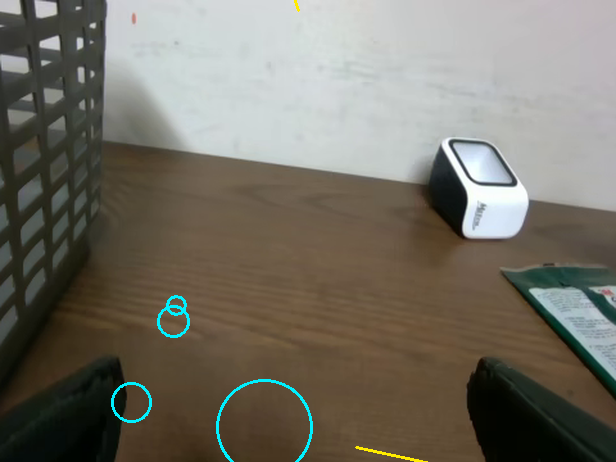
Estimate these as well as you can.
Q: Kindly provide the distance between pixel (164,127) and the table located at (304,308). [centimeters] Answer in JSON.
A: {"result_cm": 35.8}
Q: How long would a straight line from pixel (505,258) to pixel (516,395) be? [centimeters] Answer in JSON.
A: {"result_cm": 45.2}
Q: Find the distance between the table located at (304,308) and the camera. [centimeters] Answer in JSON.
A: {"result_cm": 35.9}
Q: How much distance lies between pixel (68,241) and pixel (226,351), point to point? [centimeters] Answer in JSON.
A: {"result_cm": 14.6}
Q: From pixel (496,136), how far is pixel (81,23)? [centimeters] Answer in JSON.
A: {"result_cm": 53.4}
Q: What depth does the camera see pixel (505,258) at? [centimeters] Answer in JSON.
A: {"result_cm": 48.6}
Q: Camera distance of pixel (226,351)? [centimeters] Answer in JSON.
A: {"result_cm": 30.4}
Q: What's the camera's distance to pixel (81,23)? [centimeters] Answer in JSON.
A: {"result_cm": 25.6}
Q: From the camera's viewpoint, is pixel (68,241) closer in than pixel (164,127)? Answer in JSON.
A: {"result": true}
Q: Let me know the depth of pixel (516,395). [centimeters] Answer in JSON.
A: {"result_cm": 7.7}
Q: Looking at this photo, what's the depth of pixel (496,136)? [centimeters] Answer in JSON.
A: {"result_cm": 59.7}
